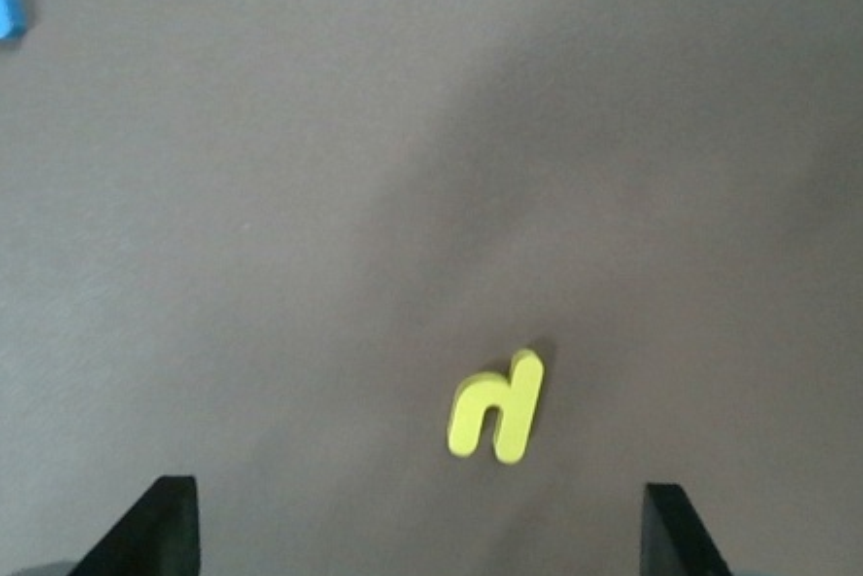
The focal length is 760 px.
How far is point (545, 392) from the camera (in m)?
0.228
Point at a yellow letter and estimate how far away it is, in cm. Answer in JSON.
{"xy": [516, 392], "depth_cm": 21.9}
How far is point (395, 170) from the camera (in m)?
0.212
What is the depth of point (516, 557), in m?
0.238
